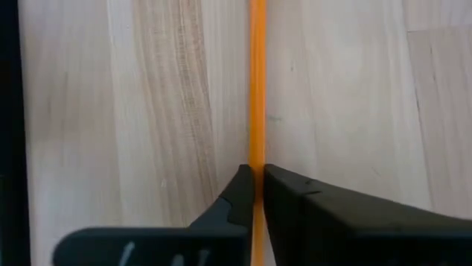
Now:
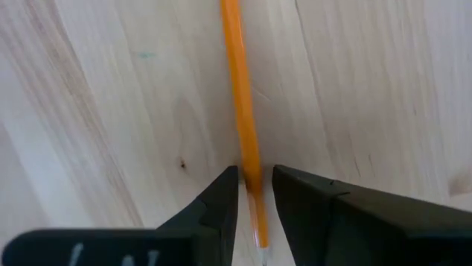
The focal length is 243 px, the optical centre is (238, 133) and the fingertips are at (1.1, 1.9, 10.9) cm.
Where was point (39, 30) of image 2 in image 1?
[184, 79]
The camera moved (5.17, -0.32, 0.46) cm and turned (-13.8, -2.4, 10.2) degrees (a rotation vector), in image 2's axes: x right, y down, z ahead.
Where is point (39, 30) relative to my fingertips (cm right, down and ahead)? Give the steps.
In image 1: (184, 79)
Lens distortion: small
With the camera's turn undone = (184, 79) rotated by (13.8, 2.4, -10.2) degrees = (176, 25)
Disparity in x = 176 - 39 = 137 px
Pixels from centre = 176 - 238 = -62 px
Depth = (focal length * move right - pixels from centre * move ahead) / disparity = (243 * 5.17 - (-62) * 0.46) / 137 = (1256.31 - (-28.52)) / 137 = 1284.83 / 137 = 9.4 cm
Right of the camera ~ -7.9 cm
Down from the camera ~ -4.1 cm
Offset = (right, down, depth) - fingertips = (-7.9, -4.1, 9.4) - (1.1, 1.9, 10.9) = (-9.0, -6.0, -1.5) cm
Between the fingers? no
